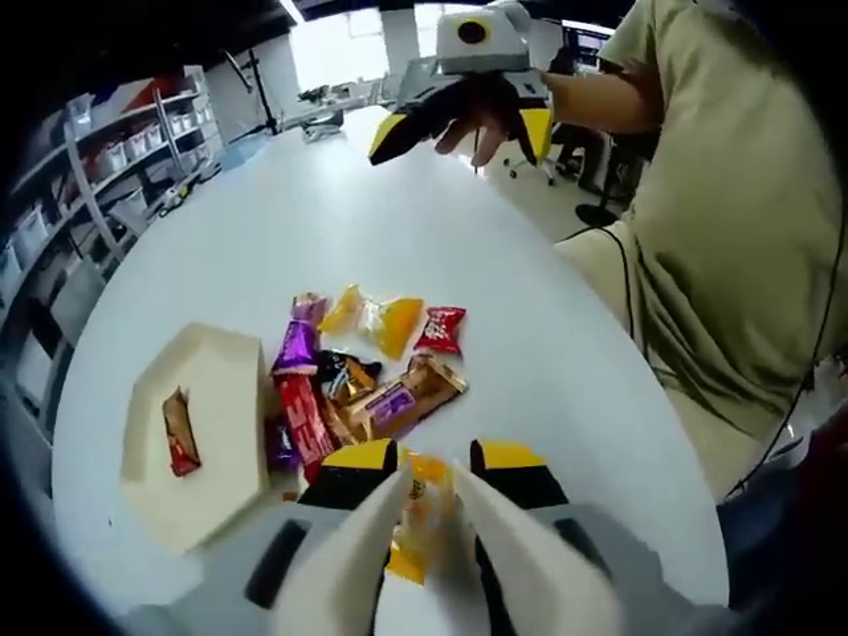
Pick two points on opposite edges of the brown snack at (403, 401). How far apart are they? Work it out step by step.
Actual span ≈ 2.8 cm
Opposite edges: (391, 383), (418, 421)
Span in the image = √((418 − 391)² + (421 − 383)²) = 47 px
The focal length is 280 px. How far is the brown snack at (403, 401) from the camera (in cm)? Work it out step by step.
Distance from the camera = focal length × actual span ÷ span in the image = 280 × 2.8 ÷ 47 = 16.7 cm
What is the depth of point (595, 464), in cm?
13.2
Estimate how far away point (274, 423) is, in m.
0.163
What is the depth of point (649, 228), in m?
0.236
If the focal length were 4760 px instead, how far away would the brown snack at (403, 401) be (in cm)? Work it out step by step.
Distance from the camera = focal length × actual span ÷ span in the image = 4760 × 2.8 ÷ 47 = 283.6 cm
